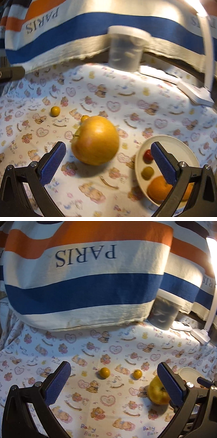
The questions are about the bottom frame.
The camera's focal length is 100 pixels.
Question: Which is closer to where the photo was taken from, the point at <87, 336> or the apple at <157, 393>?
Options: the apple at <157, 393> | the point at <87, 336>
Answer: the apple at <157, 393>

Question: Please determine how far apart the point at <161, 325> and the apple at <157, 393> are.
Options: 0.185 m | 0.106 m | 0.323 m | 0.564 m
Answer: 0.185 m

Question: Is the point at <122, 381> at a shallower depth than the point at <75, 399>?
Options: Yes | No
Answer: No

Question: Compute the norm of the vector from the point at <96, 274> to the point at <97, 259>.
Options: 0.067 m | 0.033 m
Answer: 0.033 m

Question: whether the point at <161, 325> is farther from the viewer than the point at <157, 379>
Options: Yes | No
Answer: Yes

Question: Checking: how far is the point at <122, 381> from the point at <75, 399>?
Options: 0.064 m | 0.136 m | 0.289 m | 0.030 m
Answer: 0.136 m

